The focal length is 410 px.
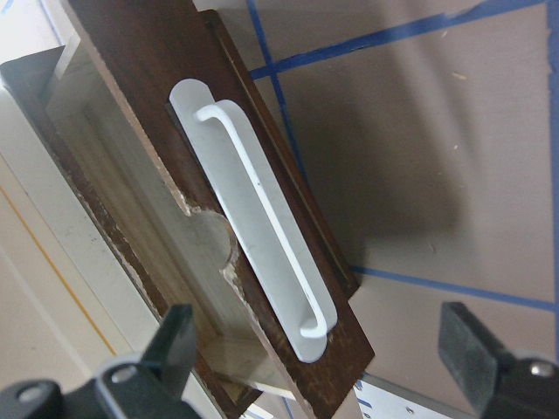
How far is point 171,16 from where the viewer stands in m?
0.25

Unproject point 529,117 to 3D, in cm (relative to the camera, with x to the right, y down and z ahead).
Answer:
(16.1, -6.0, 27.1)

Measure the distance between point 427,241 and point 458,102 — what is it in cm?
13.6

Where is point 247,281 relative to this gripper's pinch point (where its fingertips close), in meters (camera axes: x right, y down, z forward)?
(-0.036, 0.008, 0.100)

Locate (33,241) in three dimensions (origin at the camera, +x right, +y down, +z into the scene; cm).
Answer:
(-18.0, 2.4, 29.1)

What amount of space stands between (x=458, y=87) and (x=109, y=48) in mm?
230

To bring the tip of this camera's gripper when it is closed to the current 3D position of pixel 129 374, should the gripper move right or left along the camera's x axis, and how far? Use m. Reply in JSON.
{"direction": "left", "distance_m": 0.050}

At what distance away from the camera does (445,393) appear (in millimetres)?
475

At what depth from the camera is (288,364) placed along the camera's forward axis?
27.0 centimetres

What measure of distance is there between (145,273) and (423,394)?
14.90 inches

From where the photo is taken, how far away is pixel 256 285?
263 mm

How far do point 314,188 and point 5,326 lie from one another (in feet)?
0.97

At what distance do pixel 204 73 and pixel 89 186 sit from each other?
0.433 feet

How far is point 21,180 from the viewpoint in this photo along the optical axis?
29.2 cm

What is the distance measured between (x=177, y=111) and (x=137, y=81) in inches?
1.06

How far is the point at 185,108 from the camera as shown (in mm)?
241

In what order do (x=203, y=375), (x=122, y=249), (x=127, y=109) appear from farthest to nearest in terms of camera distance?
(x=203, y=375), (x=122, y=249), (x=127, y=109)

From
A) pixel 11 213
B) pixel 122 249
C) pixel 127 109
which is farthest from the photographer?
pixel 122 249

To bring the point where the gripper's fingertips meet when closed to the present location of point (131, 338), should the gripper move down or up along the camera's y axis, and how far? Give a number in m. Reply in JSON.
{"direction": "down", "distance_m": 0.063}

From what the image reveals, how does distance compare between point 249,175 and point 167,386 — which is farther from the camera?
point 249,175

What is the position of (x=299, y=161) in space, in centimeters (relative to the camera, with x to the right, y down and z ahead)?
(1.3, -4.9, 43.9)

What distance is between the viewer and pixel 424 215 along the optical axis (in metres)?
0.37

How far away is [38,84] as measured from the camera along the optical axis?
0.999 ft

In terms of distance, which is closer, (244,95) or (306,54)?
(306,54)

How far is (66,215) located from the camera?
0.30 metres

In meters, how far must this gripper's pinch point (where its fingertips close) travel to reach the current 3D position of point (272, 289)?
0.11
